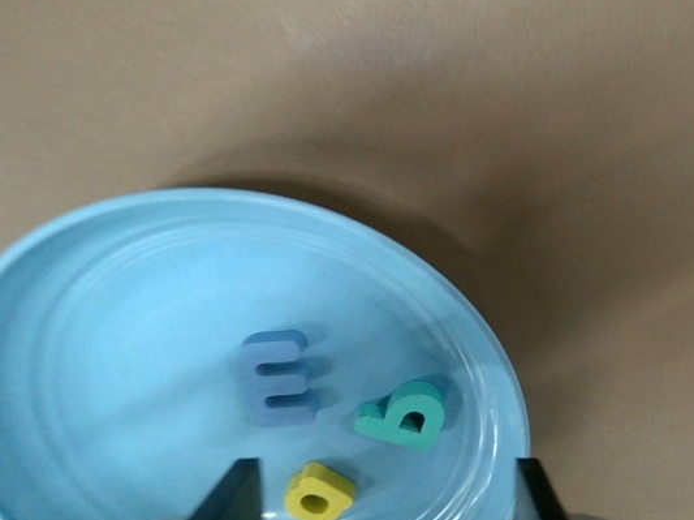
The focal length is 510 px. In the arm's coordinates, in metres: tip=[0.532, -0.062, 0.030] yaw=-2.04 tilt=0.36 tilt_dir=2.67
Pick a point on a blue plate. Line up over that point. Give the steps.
Blue plate: pixel (134, 297)
Going straight down, the gripper lands at: (392, 425)
Error right in the image: about -0.086 m
Error up in the image: about 0.051 m
Image right, in the arm's axes = (cos(yaw), sin(yaw)) = (cos(-2.04), sin(-2.04)) = (-0.452, -0.892)
Image up, in the arm's axes = (-sin(yaw), cos(yaw)) = (0.892, -0.452)
Move = error right * image right + error up * image up = -0.086 * (-0.452, -0.892) + 0.051 * (0.892, -0.452) = (0.084, 0.054) m
Goal = tip + move = (0.532, -0.062) + (0.084, 0.054) = (0.616, -0.008) m
Distance to move = sqrt(0.084^2 + 0.054^2) = 0.100 m
Lined up before the move (within 0.02 m)? 0.100 >= 0.02, so no
